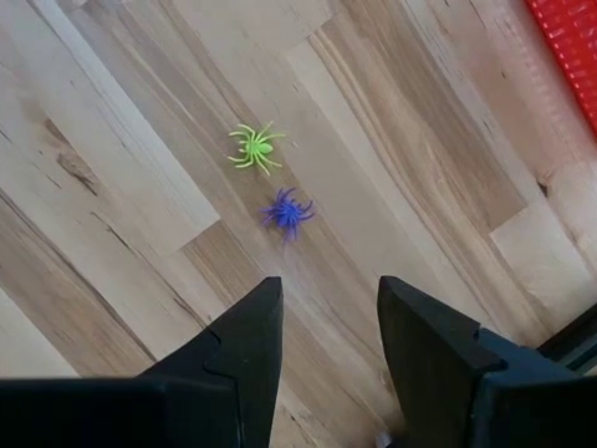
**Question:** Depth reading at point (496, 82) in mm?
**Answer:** 256 mm

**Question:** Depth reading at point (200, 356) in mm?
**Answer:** 64 mm

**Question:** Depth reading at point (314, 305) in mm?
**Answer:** 262 mm

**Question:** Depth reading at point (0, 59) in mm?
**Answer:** 228 mm

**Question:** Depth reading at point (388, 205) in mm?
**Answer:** 259 mm

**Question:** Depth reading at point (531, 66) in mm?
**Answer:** 257 mm

